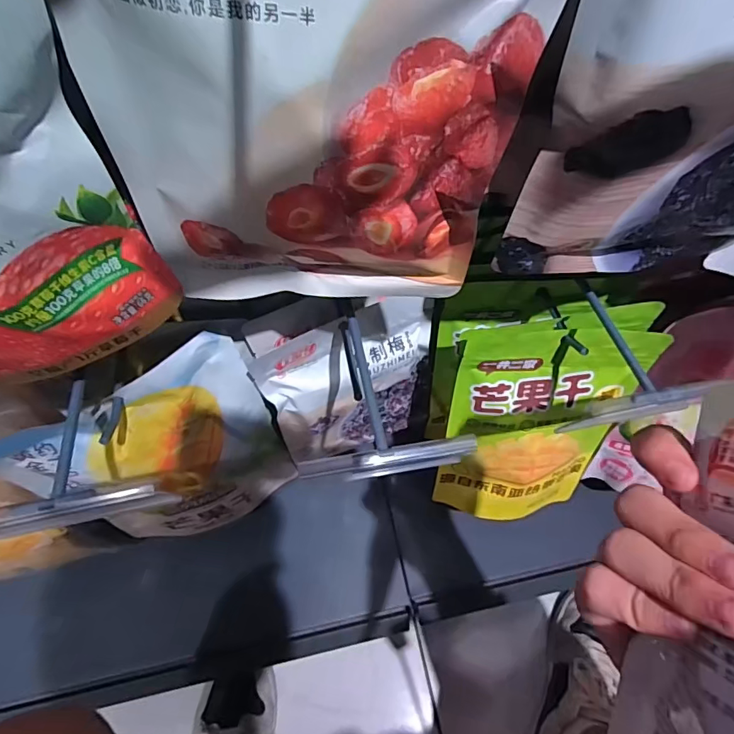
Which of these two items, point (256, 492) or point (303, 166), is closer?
point (303, 166)

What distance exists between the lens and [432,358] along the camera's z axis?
0.451 meters

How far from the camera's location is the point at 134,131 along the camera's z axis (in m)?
0.185

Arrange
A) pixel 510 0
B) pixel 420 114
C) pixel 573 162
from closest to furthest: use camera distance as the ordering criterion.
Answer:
1. pixel 510 0
2. pixel 420 114
3. pixel 573 162

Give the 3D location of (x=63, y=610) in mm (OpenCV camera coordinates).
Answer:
(-328, 264, 515)

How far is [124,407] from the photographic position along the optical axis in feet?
1.117

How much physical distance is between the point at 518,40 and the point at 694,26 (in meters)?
0.063

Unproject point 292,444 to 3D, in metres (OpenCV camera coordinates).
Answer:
(-0.073, 0.076, 0.468)

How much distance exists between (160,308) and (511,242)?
0.190 m

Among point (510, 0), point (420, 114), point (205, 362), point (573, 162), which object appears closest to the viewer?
point (510, 0)

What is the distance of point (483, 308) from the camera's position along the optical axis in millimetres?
396

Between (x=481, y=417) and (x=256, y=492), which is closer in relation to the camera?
(x=481, y=417)

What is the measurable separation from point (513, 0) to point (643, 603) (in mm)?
207

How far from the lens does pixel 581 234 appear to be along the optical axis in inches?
9.61

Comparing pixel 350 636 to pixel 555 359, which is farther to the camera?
pixel 350 636

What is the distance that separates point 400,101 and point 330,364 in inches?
10.10

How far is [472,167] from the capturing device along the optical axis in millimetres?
191

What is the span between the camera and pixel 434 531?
1.838ft

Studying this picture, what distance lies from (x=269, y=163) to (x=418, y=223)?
0.231ft

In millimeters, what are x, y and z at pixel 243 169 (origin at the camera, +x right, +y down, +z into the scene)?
(-48, -76, 184)

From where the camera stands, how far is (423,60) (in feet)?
0.506

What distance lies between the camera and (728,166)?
8.24 inches

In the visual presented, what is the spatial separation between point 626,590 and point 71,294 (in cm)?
25.5
